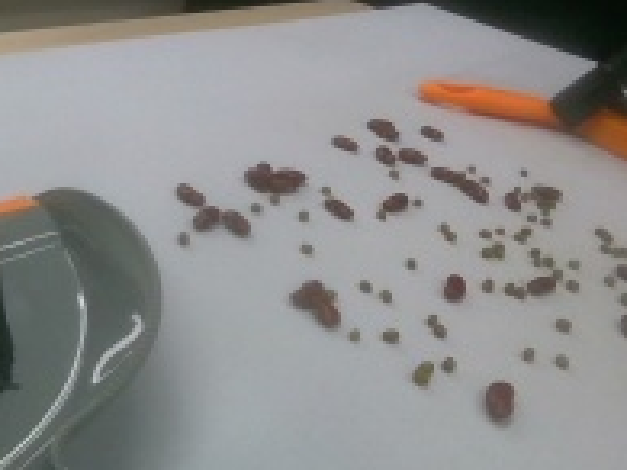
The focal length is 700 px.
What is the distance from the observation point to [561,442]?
8.90 inches

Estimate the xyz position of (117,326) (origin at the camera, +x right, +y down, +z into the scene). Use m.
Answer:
(-0.066, 0.031, 0.231)

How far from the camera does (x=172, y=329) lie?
23.7cm

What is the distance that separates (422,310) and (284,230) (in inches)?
2.75

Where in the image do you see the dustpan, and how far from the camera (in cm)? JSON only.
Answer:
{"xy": [62, 294], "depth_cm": 23.8}

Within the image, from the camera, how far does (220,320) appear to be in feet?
0.808

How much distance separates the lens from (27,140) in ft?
1.093

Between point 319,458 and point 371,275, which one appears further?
point 371,275

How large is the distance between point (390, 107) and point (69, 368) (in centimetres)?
30.1

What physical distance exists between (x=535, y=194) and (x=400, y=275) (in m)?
0.124

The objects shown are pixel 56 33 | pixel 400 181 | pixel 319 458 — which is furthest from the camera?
pixel 56 33

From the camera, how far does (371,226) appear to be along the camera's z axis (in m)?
0.321

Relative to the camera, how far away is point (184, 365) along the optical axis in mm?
223

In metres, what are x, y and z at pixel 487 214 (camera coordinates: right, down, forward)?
(0.085, -0.011, 0.351)

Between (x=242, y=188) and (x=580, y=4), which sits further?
(x=580, y=4)

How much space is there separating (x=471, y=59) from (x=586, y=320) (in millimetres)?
351

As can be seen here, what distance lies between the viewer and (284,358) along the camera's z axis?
0.235m

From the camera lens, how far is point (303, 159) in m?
0.368
